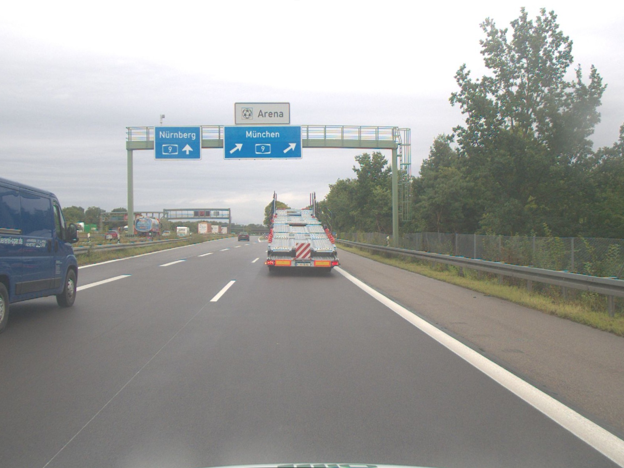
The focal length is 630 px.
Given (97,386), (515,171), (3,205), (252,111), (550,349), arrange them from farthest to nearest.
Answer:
1. (252,111)
2. (515,171)
3. (3,205)
4. (550,349)
5. (97,386)

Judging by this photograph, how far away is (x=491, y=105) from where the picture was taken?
3396 centimetres

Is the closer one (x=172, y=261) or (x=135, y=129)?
(x=172, y=261)

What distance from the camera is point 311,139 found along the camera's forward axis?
146ft

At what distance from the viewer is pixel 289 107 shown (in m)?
44.3

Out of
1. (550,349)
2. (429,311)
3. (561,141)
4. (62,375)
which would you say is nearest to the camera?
(62,375)

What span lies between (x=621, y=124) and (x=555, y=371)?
2256 centimetres

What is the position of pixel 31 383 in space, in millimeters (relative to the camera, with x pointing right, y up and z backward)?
(-2786, -1415, -6191)

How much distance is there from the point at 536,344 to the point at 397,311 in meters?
3.89

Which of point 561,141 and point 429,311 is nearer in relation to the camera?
point 429,311

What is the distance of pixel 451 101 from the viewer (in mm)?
31259

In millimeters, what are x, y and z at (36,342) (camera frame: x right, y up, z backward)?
(-3688, -1382, -8343)

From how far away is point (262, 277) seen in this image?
20.9m

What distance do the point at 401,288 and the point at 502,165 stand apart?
12.7m

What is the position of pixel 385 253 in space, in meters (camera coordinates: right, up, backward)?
(4.30, -1.07, -37.07)

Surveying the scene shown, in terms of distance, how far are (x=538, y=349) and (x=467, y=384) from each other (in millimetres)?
2593

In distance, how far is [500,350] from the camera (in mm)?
8440

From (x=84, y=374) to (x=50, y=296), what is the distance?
4.94m

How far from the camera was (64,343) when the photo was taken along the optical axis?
8328 mm

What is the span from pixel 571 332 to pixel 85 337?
24.0 feet

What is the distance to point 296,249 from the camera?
21.2 meters

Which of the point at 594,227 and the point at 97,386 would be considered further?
the point at 594,227

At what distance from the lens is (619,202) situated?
27890mm
